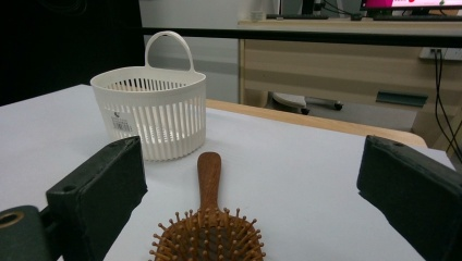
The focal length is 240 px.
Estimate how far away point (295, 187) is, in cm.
26.9
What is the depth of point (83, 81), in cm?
145.3
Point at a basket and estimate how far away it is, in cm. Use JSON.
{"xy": [149, 97], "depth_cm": 26.9}
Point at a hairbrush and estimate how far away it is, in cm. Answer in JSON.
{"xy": [213, 235], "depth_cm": 17.8}
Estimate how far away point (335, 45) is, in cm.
123.8
